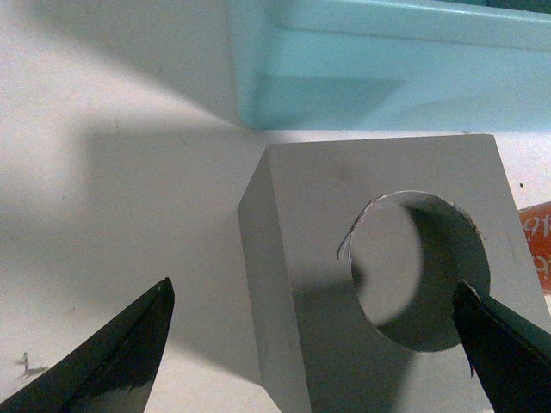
### How distant is the cube at (318, 207) from the gripper fingertips?
[1] 10.4 centimeters
[2] 22.3 centimeters
[3] 4.9 centimeters
[4] 2.3 centimeters
4

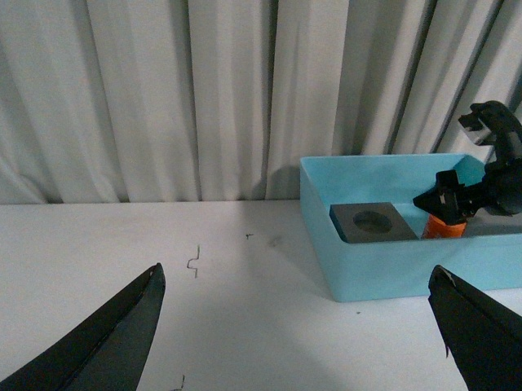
### How distant is the box at (391, 264) from the gripper fingertips?
[1] 6.1 centimeters
[2] 31.2 centimeters
[3] 10.5 centimeters
[4] 18.1 centimeters
2

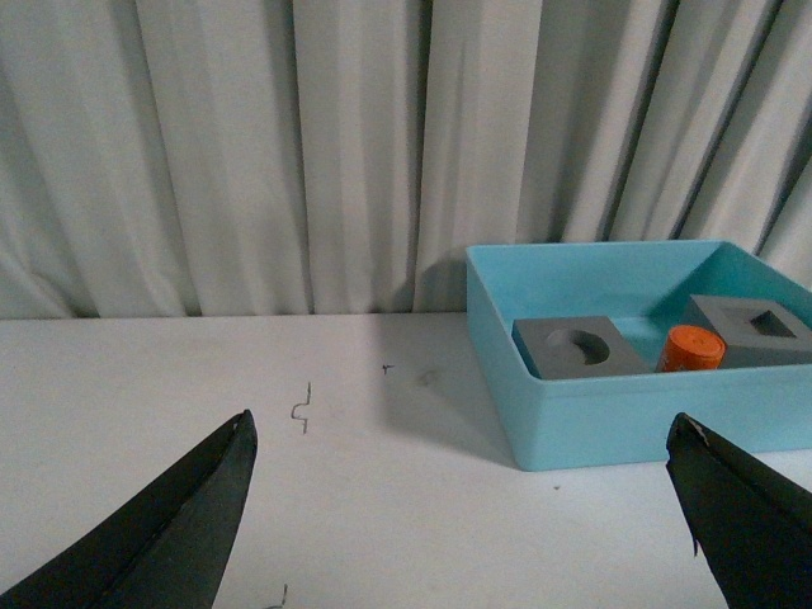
### How distant is the box at (609, 411) from the gripper fingertips?
[1] 31.2 centimeters
[2] 68.9 centimeters
[3] 46.4 centimeters
[4] 102.4 centimeters
1

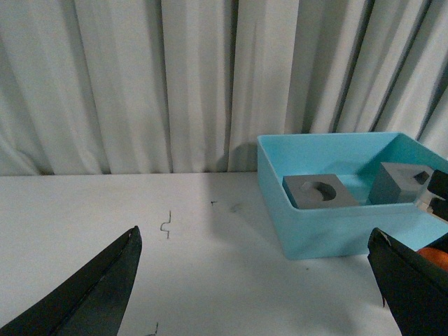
### How distant is the blue box at (336, 235) from the gripper fingertips?
[1] 32.6 centimeters
[2] 47.0 centimeters
[3] 67.8 centimeters
[4] 22.6 centimeters
1

